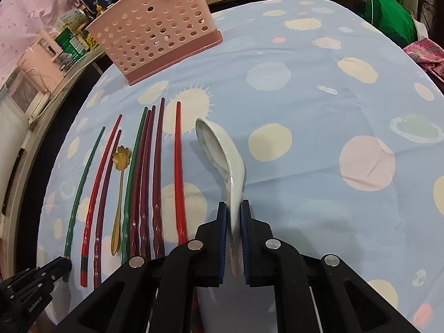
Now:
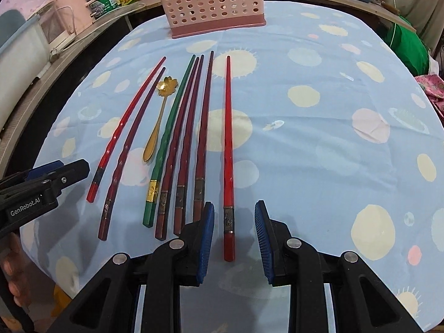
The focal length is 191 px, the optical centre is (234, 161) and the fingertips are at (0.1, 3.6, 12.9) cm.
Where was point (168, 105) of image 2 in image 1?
[125, 183]
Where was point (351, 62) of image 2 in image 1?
[332, 64]
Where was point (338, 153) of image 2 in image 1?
[321, 226]
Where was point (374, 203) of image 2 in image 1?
[373, 278]
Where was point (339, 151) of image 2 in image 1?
[322, 223]
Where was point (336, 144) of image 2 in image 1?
[318, 212]
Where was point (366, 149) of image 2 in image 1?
[361, 205]
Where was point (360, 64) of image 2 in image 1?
[343, 64]
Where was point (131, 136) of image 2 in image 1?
[100, 221]
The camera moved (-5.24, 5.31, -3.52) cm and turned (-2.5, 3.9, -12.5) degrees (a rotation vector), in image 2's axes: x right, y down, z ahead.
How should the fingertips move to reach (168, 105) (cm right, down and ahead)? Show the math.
Match in image 1: (125, 183)
Lens distortion: too large to triangulate
Estimated depth: about 20.4 cm
Right of the camera: about -7.5 cm
Down from the camera: about -6.3 cm
From the fingertips = (right, down, depth) - fingertips = (-7.5, -6.3, 20.4) - (0.1, 3.6, 12.9) = (-7.6, -9.9, 7.5) cm
Between the fingers? no
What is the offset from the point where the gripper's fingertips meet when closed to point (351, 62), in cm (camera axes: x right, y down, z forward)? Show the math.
Match in image 1: (332, 64)
Lens distortion: too large to triangulate
Estimated depth: about 20.9 cm
Right of the camera: about 17.0 cm
Down from the camera: about -14.2 cm
From the fingertips = (right, down, depth) - fingertips = (17.0, -14.2, 20.9) - (0.1, 3.6, 12.9) = (16.9, -17.8, 8.0) cm
Between the fingers? no
